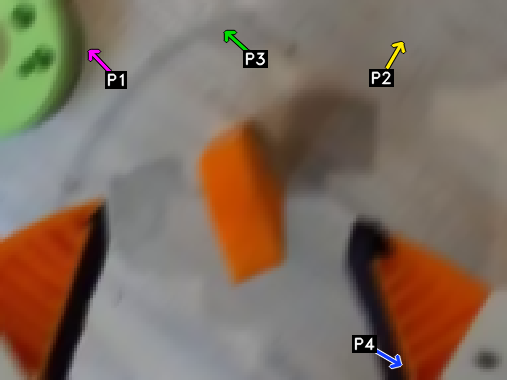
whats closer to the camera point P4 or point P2 point P4
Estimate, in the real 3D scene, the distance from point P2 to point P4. approx. 0.150m
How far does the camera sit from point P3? approx. 0.256m
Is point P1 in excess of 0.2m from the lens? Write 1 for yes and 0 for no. 1
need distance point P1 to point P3 approx. 0.064m
